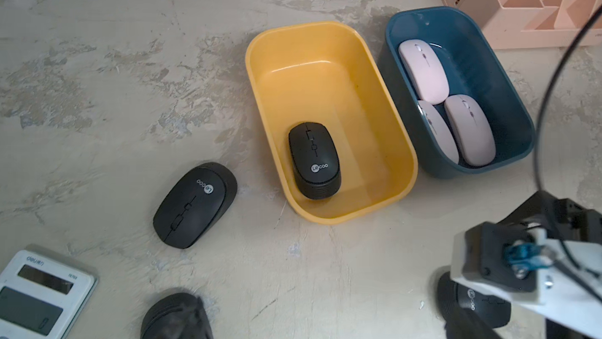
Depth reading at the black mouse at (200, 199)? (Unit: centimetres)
30.7 centimeters or so.
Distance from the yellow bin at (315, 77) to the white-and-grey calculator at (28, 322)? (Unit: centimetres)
Looks like 39.1 centimeters.
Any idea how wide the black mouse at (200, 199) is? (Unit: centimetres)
roughly 5.8 centimeters
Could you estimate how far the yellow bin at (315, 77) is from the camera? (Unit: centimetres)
The depth is 42.0 centimeters.
